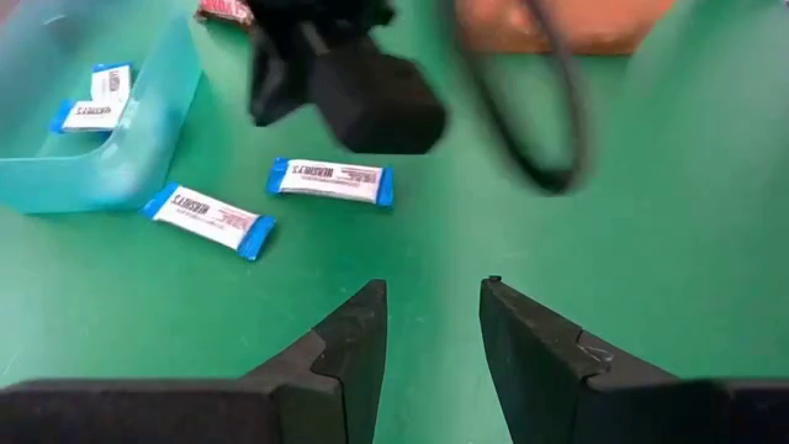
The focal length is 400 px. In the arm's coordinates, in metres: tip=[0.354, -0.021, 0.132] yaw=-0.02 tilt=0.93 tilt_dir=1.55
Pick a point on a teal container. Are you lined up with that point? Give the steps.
Teal container: pixel (86, 172)
Where the gripper would land, going straight down: (418, 395)
Gap right in the picture: about -0.206 m
Gap up in the picture: about 0.122 m
Picture right, in the arm's axes = (cos(yaw), sin(yaw)) = (cos(-0.02), sin(-0.02)) = (1.000, -0.020)
Picture up, in the arm's axes = (-sin(yaw), cos(yaw)) = (0.020, 1.000)
Move = gap right * picture right + gap up * picture up = -0.206 * (1.000, -0.020) + 0.122 * (0.020, 1.000) = (-0.204, 0.126) m
Goal = tip + move = (0.354, -0.021) + (-0.204, 0.126) = (0.150, 0.105) m
Distance to move = sqrt((-0.204)^2 + 0.126^2) = 0.240 m
Lined up (within 0.02 m)? 0.240 >= 0.02, so no
